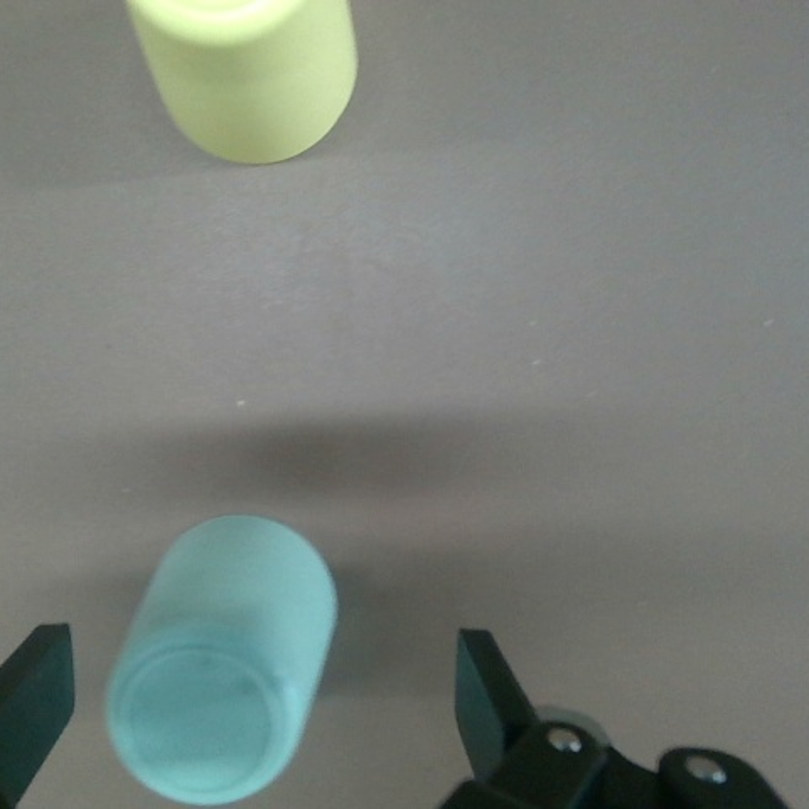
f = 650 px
to reach the yellow cup at (251, 75) the gripper should move how much each direction in its frame
a) left 0.7 cm; up 15.1 cm; forward 3.9 cm
b) left 0.7 cm; down 15.1 cm; forward 3.9 cm
=> a
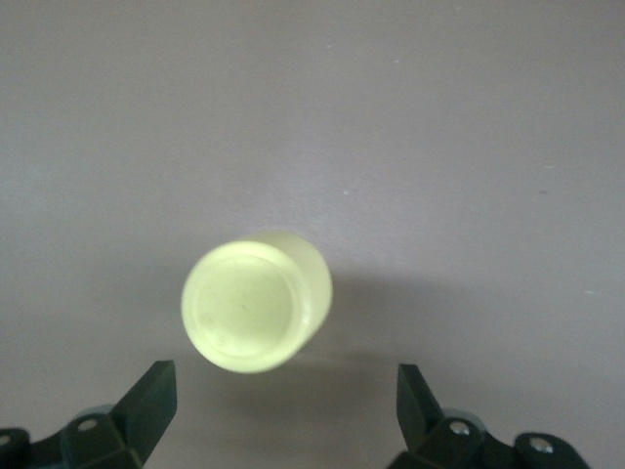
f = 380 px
to reach the yellow cup at (257, 295) the gripper should move how much each direction in its frame
a) left 1.3 cm; down 3.6 cm; back 0.4 cm
b) left 1.3 cm; up 3.6 cm; back 0.4 cm
=> b
